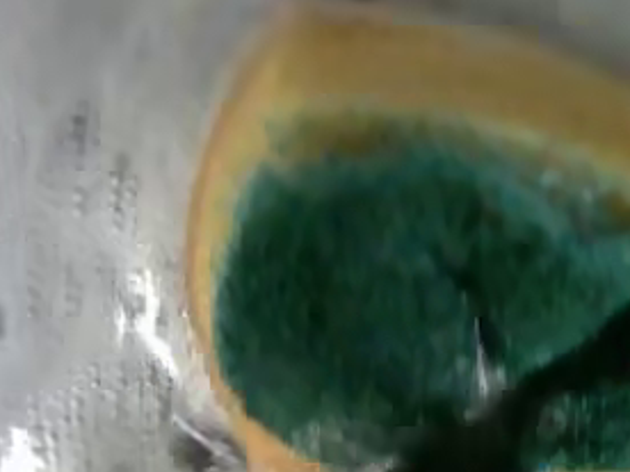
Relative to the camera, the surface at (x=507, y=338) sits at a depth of 0.077 m.
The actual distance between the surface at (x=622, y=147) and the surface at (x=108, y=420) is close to 0.073 m.
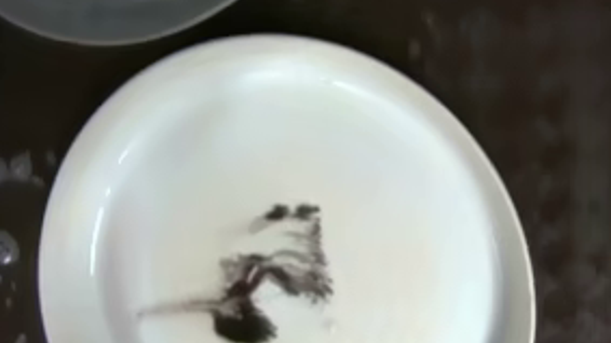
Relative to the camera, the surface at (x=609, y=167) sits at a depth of 0.227 m.
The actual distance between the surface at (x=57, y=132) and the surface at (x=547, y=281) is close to 0.203 m.
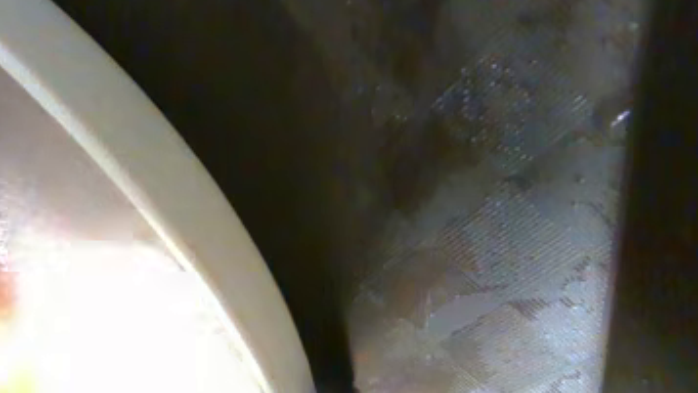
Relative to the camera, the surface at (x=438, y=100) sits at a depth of 0.070 m.
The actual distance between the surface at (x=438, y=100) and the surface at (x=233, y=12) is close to 0.025 m.
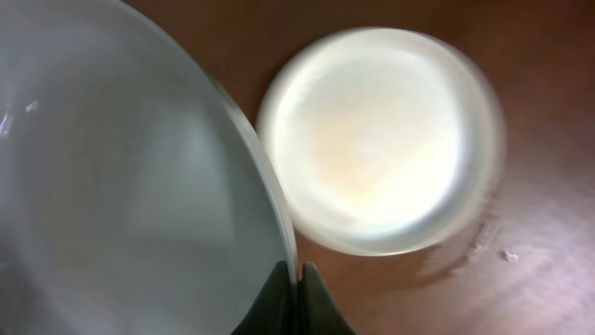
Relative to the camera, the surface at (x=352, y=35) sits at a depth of 0.269 m.
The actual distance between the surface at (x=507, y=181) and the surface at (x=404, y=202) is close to 0.087 m.
